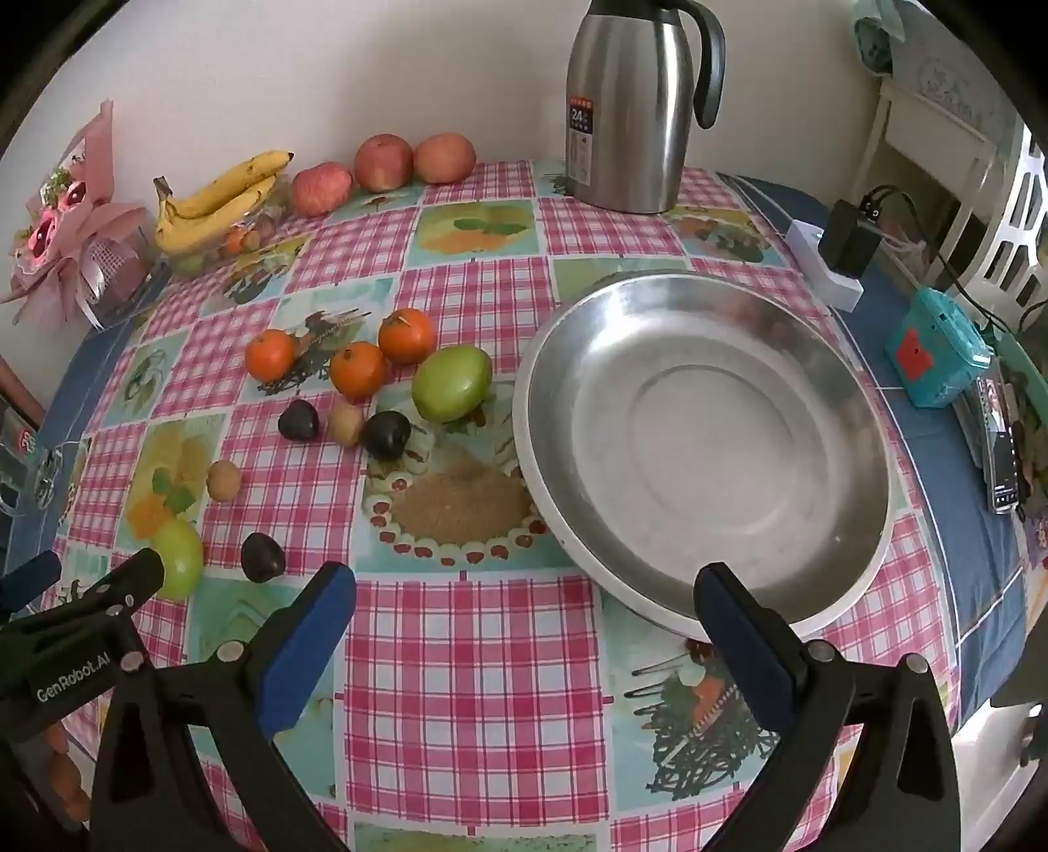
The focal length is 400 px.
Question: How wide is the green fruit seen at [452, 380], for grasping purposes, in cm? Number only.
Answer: 4.9

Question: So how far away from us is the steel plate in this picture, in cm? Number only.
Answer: 22.4

